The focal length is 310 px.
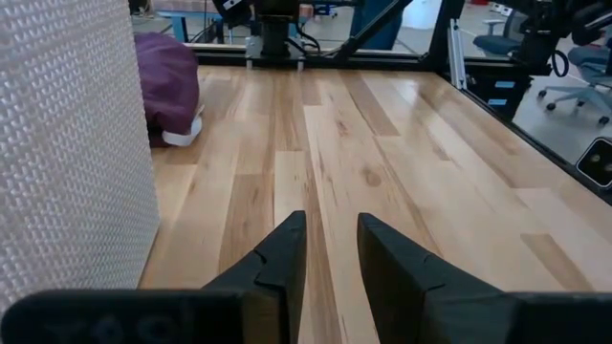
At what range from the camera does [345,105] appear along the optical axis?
522mm

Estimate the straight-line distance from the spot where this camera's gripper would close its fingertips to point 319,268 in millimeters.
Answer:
152

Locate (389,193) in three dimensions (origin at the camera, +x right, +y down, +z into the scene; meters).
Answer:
(0.088, 0.020, 0.334)

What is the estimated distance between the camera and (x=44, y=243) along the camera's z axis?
12.0 centimetres

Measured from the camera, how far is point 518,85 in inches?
28.97

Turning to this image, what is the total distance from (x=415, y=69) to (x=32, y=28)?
71.7 cm

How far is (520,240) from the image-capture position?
0.29 metres

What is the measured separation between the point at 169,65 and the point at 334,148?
0.28 meters

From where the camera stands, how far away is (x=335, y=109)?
1.658 ft

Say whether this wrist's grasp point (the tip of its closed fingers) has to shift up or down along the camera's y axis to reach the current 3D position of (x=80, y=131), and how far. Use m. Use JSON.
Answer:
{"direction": "up", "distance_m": 0.039}

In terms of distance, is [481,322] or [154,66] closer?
[481,322]

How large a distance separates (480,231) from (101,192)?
12.05 inches

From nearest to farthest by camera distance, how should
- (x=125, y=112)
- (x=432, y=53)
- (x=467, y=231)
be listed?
(x=125, y=112), (x=467, y=231), (x=432, y=53)

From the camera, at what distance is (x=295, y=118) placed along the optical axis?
18.53 inches

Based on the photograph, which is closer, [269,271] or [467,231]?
[269,271]

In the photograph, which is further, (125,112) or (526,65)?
(526,65)

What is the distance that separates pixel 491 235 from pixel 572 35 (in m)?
0.64

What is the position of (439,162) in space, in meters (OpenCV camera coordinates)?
(0.165, -0.015, 0.389)

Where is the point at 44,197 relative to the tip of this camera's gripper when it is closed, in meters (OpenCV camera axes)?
(-0.113, -0.010, 0.009)

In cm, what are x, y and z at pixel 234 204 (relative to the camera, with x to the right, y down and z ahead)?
(-7.3, 2.9, 30.7)

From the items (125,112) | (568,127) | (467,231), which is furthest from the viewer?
(568,127)

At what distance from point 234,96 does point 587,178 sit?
502 millimetres

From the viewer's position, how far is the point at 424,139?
1.443 feet

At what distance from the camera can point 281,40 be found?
2.113 feet

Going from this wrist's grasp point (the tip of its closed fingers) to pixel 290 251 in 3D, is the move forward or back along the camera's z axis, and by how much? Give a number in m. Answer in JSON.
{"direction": "back", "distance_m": 0.036}

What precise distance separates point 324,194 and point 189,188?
14.1 cm

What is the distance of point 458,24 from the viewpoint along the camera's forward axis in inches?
25.54
